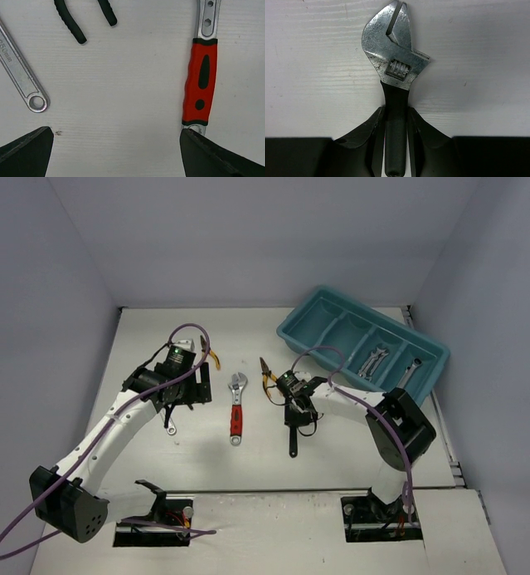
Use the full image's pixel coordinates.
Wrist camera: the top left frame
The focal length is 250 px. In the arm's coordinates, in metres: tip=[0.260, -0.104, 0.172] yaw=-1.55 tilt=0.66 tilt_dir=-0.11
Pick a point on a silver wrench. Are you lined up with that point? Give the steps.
Silver wrench: at (2, 44)
Where the gripper would land if it went straight down: (107, 89)
Offset right in the picture: about -0.118 m
Offset up in the picture: about 0.053 m
Picture right, in the arm's axes = (cos(yaw), sin(yaw)) = (cos(-1.55), sin(-1.55)) = (0.021, -1.000)
Picture up, in the arm's axes = (-sin(yaw), cos(yaw)) = (1.000, 0.021)
Move = offset right * picture right + offset up * picture up = -0.118 * (0.021, -1.000) + 0.053 * (1.000, 0.021) = (0.051, 0.119) m
Target = tip + move = (0.260, -0.104) + (0.051, 0.119) = (0.311, 0.015) m
Distance to move = sqrt(0.051^2 + 0.119^2) = 0.129 m
Lined up (within 0.02 m)? 0.129 >= 0.02, so no
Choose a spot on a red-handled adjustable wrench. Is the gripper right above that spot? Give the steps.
Red-handled adjustable wrench: at (200, 72)
Where the gripper would land if it went straight down: (107, 89)
Offset right in the picture: about 0.109 m
Offset up in the picture: about 0.022 m
Picture right, in the arm's axes = (cos(yaw), sin(yaw)) = (cos(-1.55), sin(-1.55)) = (0.021, -1.000)
Picture up, in the arm's axes = (-sin(yaw), cos(yaw)) = (1.000, 0.021)
Move = offset right * picture right + offset up * picture up = 0.109 * (0.021, -1.000) + 0.022 * (1.000, 0.021) = (0.024, -0.109) m
Target = tip + move = (0.260, -0.104) + (0.024, -0.109) = (0.284, -0.213) m
Distance to move = sqrt(0.024^2 + (-0.109)^2) = 0.112 m
Lined up (within 0.02 m)? 0.112 >= 0.02, so no
